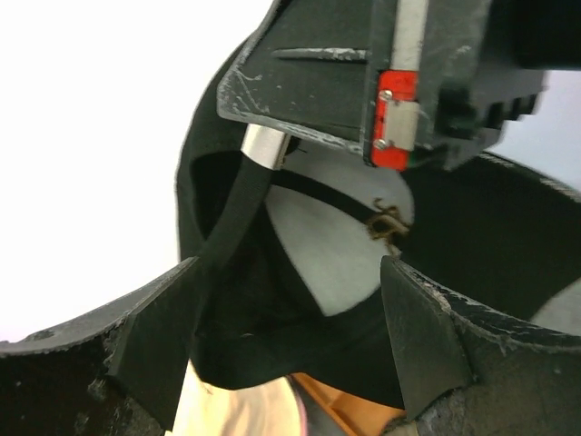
Input: What is the distance between the camera and point column 476, row 185 (centimeters)? Tell me briefly.
Output: Approximately 22 cm.
Input: Which is closer to where the photo was taken from, point column 86, row 62 or point column 213, row 104? Answer in a sentence.
Output: Point column 213, row 104 sits closer.
Input: So how far away from us is point column 46, row 97 in this picture (centimeters)? Answer in a sentence.
Output: It's roughly 38 cm from the lens.
Input: What's the additional depth of point column 232, row 221 compared with point column 277, row 43 (centimeters)? Tell me briefly.
Output: 5 cm behind.
Input: How far does point column 235, row 29 lie from the point of view of this shot (centimeters)? Answer in a sentence.
Output: It's about 47 cm away.
Input: How far off is point column 213, row 104 from point column 277, row 43 (centimeters)? Tell me briefly.
Output: Around 5 cm.
Input: What's the as-the-crow-flies distance from point column 86, row 62 to point column 235, row 29 (centimeters)? Tell me briefly.
Output: Estimated: 19 cm.
Input: Find the real distance, not the image one, between point column 46, row 97 and point column 232, row 221. Report lengths in centimeters. Answer in a sentence.
Output: It's about 36 cm.
